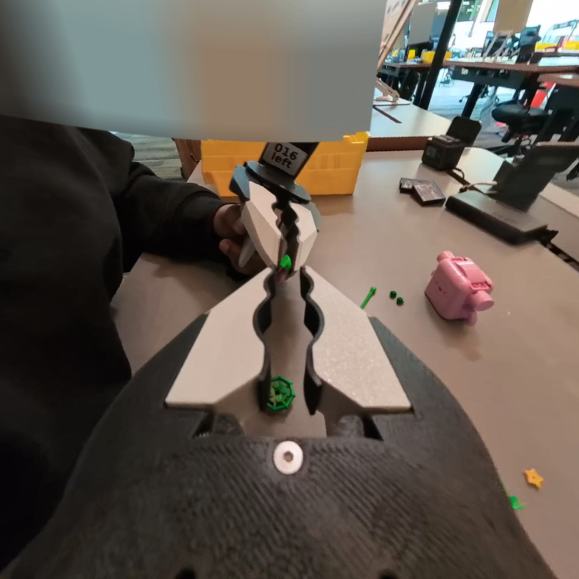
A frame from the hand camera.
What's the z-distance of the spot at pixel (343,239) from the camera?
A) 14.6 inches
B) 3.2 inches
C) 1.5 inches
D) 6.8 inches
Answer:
A
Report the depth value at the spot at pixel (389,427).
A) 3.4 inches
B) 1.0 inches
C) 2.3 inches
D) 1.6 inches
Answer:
C
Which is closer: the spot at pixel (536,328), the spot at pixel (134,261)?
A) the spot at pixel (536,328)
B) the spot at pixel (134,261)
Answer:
A
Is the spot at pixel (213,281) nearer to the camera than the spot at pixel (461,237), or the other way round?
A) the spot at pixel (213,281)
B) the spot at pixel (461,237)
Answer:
A
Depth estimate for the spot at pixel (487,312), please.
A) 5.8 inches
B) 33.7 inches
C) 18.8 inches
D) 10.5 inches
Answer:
D
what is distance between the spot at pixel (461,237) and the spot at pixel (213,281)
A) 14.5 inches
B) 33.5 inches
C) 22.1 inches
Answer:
A
